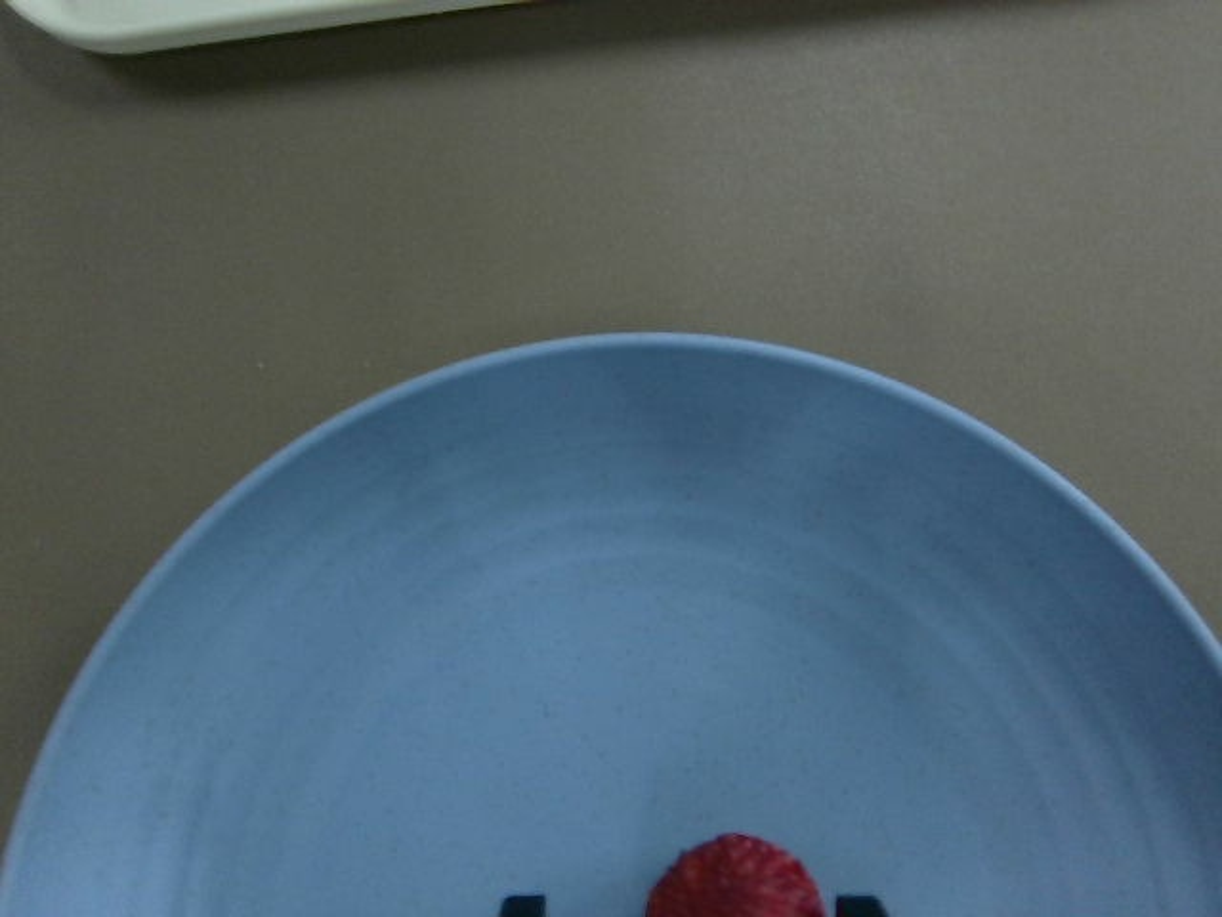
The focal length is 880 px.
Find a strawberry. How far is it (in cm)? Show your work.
Location: (732, 877)
Endpoints: (663, 874), (808, 874)
Size in pixels = 808 − 663 = 145 px
True size ≈ 2.7 cm
Depth = focal length × true size ÷ size in pixels = 880 × 2.7 ÷ 145 = 16.4 cm
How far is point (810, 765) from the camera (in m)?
0.175
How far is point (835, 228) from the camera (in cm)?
19.3
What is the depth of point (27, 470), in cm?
19.6
